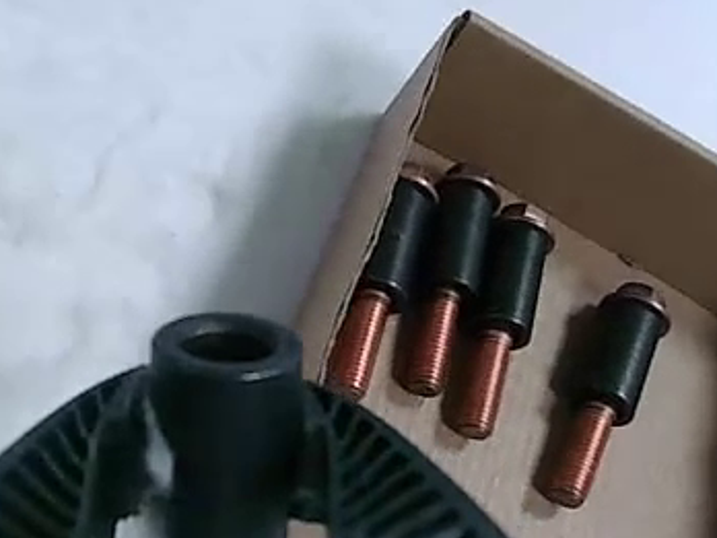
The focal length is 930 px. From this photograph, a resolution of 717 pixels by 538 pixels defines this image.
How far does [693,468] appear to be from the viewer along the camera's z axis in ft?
0.96

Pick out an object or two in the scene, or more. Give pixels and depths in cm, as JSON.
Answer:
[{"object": "black sleeve", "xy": [223, 491], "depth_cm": 11.8}]

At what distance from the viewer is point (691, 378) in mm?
312

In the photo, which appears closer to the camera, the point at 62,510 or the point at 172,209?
the point at 62,510

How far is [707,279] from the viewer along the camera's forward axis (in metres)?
0.31

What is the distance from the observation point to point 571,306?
1.002ft

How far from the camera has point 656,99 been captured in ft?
1.26

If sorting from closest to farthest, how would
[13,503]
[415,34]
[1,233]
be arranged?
[13,503]
[1,233]
[415,34]

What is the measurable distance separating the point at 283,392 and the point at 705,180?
0.21 m

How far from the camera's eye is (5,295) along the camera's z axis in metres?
0.23

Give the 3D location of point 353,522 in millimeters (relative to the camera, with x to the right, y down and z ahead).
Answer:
(-1, 28, 102)

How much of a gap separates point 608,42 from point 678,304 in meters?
0.13

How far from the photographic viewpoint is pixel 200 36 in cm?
30.1

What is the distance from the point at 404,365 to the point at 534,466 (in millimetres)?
47

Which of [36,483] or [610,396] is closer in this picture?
[36,483]

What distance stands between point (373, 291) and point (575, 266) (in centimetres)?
8.8

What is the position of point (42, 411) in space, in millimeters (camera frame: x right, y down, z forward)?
(-76, 34, 217)

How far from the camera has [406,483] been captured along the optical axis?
110 mm
